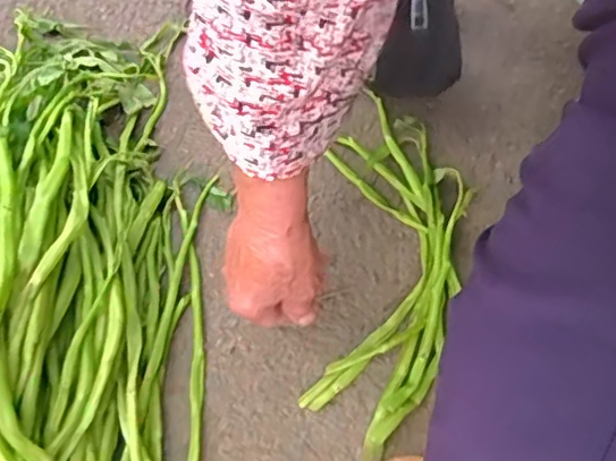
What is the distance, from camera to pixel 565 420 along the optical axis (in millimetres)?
208

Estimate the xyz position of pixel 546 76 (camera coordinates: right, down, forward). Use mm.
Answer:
(244, -158, 655)

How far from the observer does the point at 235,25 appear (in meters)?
0.318

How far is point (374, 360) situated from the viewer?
541 millimetres

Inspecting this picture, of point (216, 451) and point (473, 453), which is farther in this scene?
point (216, 451)

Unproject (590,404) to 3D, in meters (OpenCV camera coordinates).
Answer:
(0.087, 0.054, 0.197)

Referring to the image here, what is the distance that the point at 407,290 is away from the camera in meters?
0.566

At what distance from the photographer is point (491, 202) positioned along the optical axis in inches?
23.24

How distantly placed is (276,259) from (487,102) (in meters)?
0.337

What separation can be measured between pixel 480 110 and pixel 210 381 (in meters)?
0.369

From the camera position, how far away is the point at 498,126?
2.085 feet

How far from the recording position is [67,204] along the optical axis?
0.499 m

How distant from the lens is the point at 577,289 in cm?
18.4

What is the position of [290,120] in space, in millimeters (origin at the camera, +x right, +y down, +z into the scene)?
(-9, -61, 359)

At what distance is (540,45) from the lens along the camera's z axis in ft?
2.201

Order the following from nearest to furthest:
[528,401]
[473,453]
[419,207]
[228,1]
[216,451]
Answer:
[528,401] → [473,453] → [228,1] → [216,451] → [419,207]

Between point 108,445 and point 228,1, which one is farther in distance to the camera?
point 108,445

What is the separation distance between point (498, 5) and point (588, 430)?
59.3cm

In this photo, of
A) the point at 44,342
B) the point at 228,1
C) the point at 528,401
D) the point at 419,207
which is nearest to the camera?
the point at 528,401

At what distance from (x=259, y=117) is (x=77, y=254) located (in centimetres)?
21.3

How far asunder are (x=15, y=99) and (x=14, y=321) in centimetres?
21.7

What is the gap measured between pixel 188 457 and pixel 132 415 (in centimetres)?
5.6
